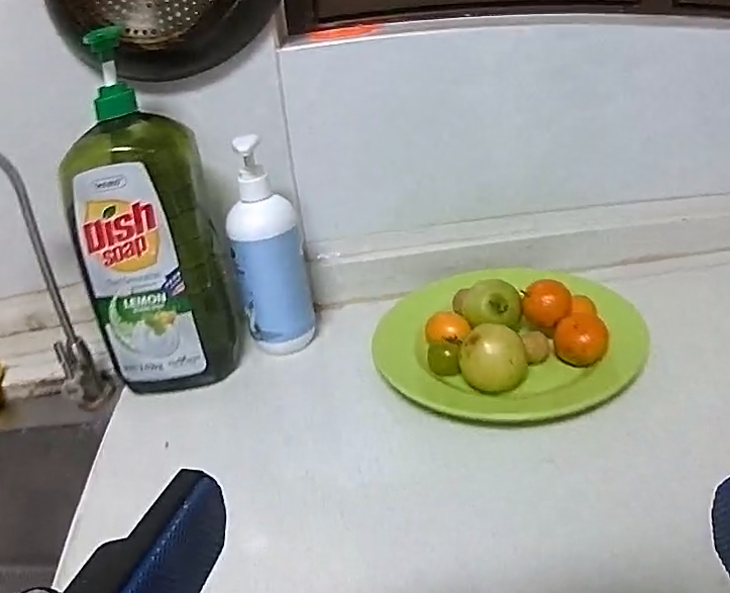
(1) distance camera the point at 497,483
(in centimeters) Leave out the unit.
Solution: 37.3
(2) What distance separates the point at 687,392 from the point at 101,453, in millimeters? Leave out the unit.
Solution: 458
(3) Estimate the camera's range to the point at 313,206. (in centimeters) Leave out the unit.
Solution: 58.4
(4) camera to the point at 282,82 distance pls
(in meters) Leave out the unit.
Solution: 0.528
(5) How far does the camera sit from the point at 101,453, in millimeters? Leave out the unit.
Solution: 455
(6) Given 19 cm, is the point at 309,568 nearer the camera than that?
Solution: No
